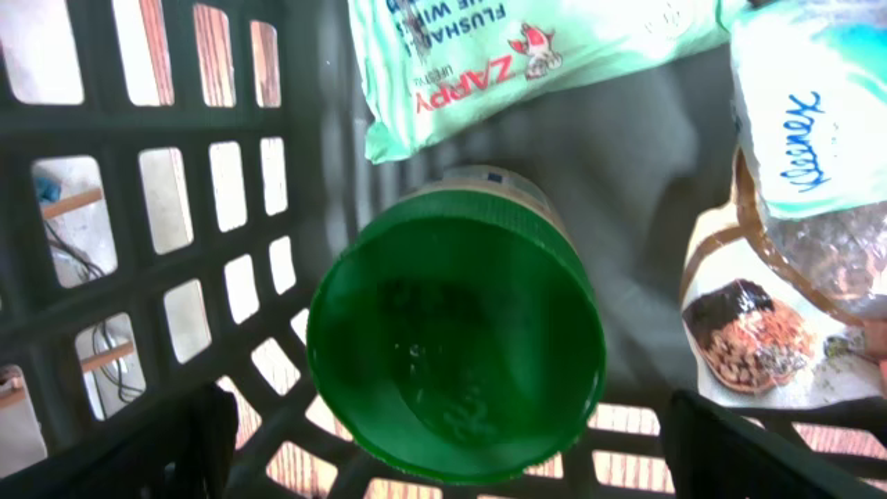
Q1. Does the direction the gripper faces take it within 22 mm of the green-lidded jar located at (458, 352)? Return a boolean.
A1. True

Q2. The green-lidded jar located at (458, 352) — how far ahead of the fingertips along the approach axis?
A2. About 6 mm.

